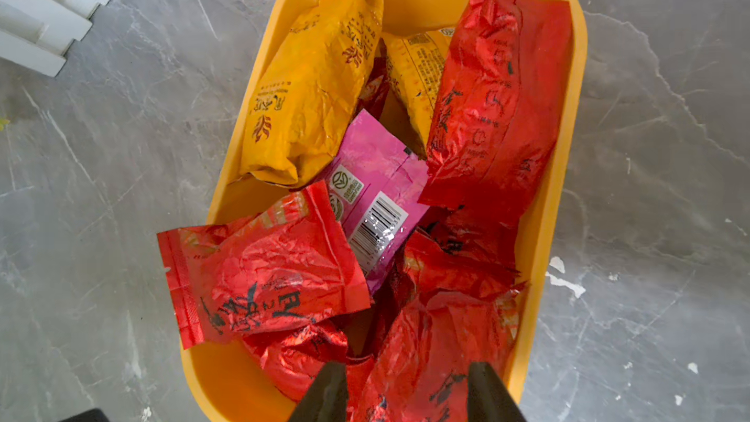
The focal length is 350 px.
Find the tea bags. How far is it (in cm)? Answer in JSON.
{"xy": [480, 103], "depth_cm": 13.8}
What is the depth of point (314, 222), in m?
0.147
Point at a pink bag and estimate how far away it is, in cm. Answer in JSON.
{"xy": [371, 195], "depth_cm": 16.4}
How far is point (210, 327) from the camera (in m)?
0.154
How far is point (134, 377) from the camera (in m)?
0.246
